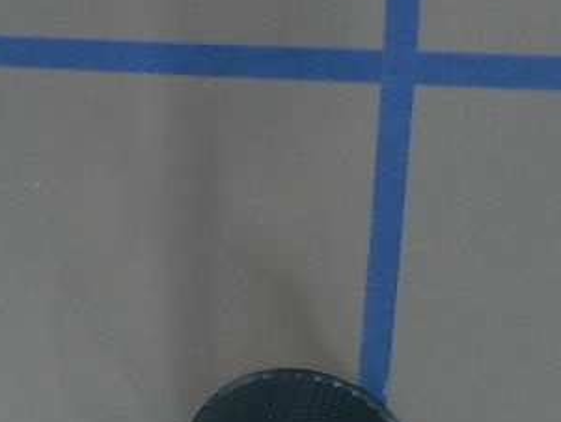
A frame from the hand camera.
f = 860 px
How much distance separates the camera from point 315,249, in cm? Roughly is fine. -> 28 cm
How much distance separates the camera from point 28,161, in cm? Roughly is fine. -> 29 cm
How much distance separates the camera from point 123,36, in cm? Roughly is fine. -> 28 cm
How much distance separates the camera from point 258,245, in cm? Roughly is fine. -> 28 cm
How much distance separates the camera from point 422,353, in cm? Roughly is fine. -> 28 cm
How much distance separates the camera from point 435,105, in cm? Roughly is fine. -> 27 cm
